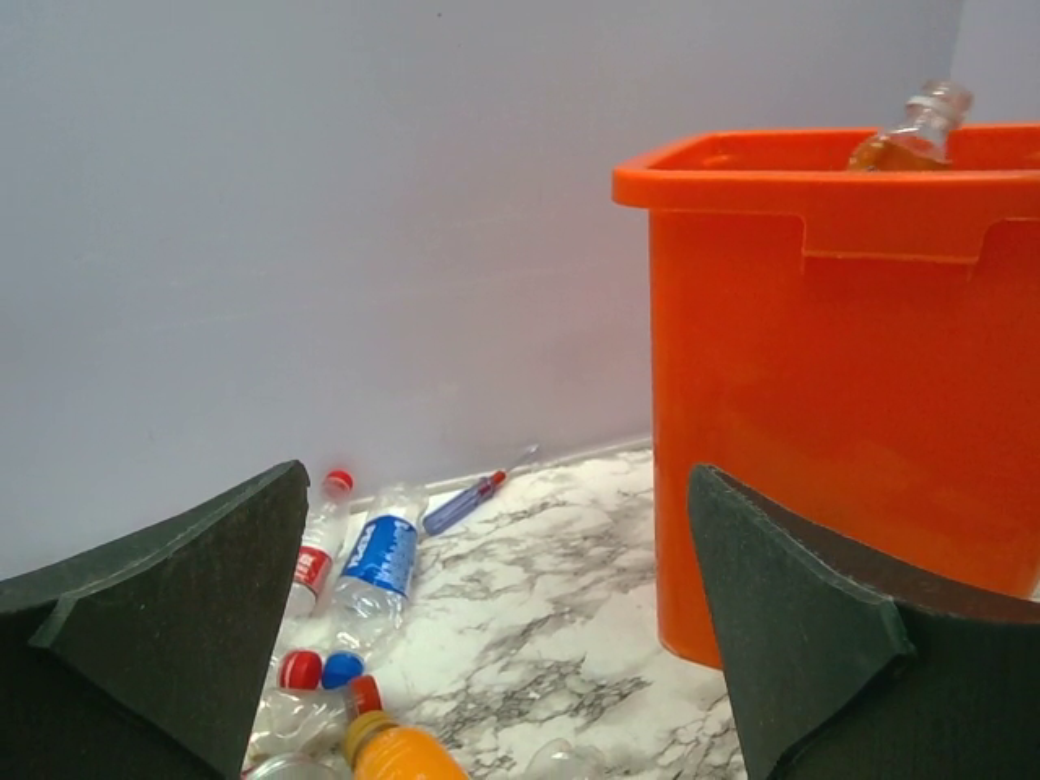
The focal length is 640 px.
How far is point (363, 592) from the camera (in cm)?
56.4
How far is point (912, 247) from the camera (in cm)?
30.3
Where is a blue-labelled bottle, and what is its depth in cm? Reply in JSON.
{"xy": [369, 597], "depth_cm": 56.4}
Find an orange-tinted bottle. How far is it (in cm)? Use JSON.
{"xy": [384, 748], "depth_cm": 39.7}
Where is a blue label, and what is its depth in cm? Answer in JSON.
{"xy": [381, 559], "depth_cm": 58.5}
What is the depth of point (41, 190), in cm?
54.5
